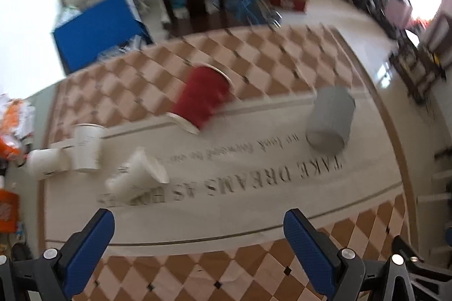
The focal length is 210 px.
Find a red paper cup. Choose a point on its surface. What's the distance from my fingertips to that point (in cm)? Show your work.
Where the fingertips would meet: at (197, 203), depth ≈ 13.1 cm
Red paper cup: at (206, 91), depth ≈ 34.7 cm
Forward = object depth - fingertip depth = 34.7 - 13.1 = 21.6 cm
Right of the fingertips ≈ 1.6 cm
Down from the fingertips ≈ -13.7 cm
Straight-line distance = √(forward² + right² + down²) = √(21.6² + 1.6² + (-13.7)²) = 25.6 cm
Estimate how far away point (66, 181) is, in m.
0.404
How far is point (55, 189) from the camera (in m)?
0.401
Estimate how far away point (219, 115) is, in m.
0.402
